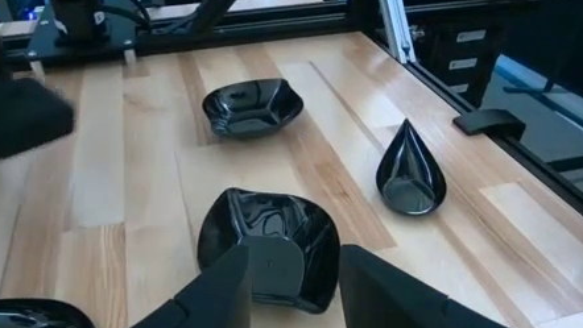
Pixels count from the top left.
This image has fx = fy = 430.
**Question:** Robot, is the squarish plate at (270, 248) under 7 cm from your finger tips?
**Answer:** No

